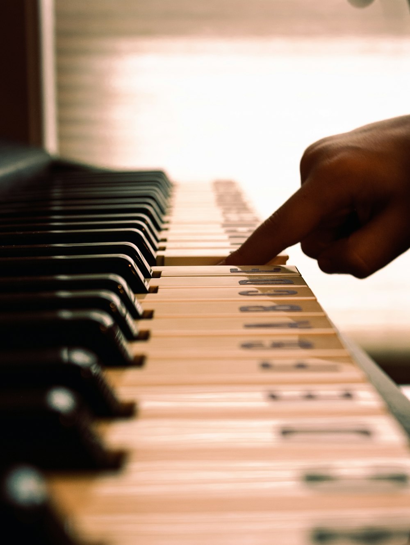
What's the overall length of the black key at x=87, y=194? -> 9 cm.
